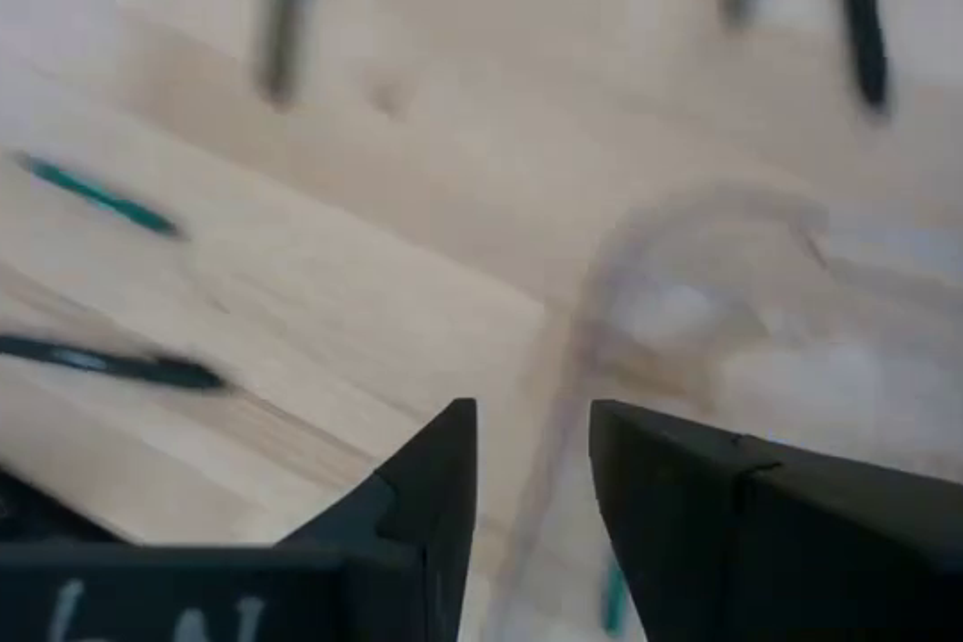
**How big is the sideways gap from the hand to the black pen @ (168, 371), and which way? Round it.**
16 centimetres left

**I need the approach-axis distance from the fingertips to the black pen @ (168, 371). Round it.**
approximately 15 centimetres

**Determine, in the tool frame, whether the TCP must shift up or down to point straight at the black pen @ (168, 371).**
down

